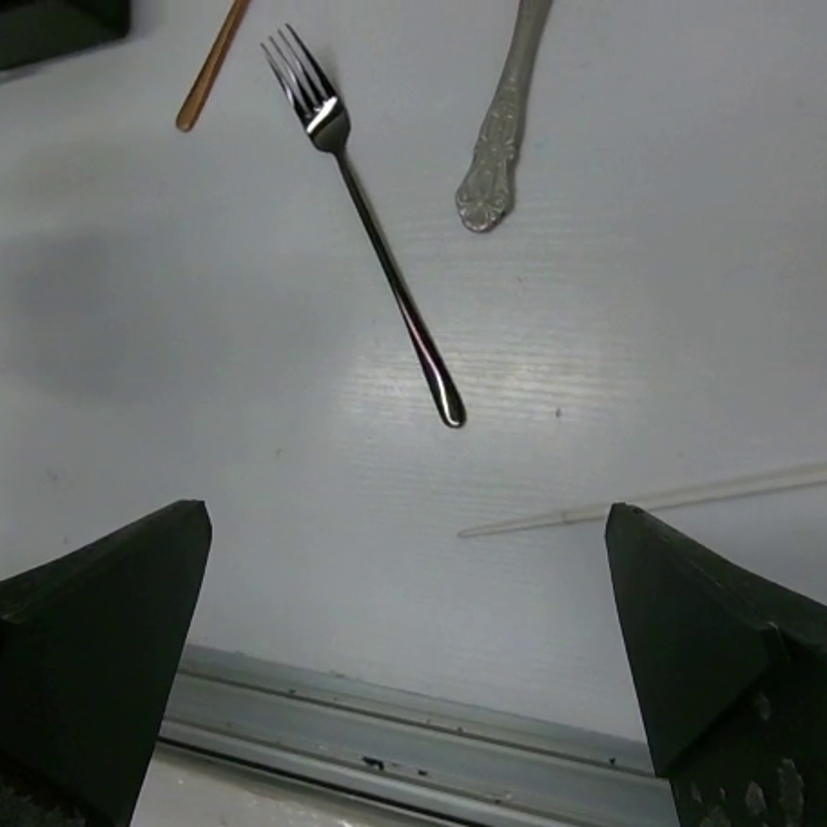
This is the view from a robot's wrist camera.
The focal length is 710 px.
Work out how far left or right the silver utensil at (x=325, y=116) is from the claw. 4.9 cm left, roughly.
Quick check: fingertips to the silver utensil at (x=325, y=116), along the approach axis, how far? About 26.3 cm.
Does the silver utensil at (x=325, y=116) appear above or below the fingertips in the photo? In the photo, the silver utensil at (x=325, y=116) is above the fingertips.
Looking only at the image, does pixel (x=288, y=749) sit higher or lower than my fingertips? Pixel (x=288, y=749) is lower in the image.
